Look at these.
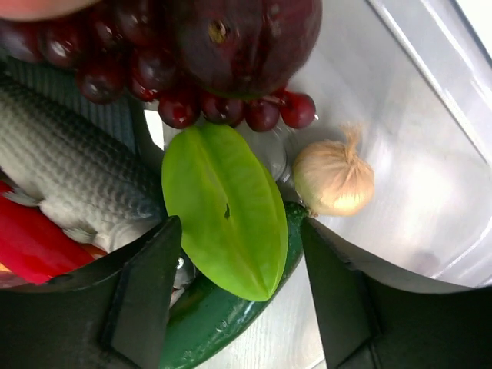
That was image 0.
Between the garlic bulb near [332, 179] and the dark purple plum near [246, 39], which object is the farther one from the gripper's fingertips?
the dark purple plum

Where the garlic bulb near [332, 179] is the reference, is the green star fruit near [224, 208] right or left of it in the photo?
left

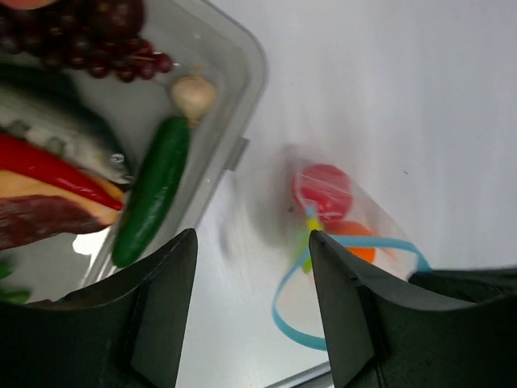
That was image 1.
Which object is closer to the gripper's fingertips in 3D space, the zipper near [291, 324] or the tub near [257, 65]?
the tub

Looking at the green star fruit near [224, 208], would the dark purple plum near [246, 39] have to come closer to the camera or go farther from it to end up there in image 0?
farther

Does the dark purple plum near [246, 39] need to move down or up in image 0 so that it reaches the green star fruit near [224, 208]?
down

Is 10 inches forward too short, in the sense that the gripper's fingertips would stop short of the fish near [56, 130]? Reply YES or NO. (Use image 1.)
NO

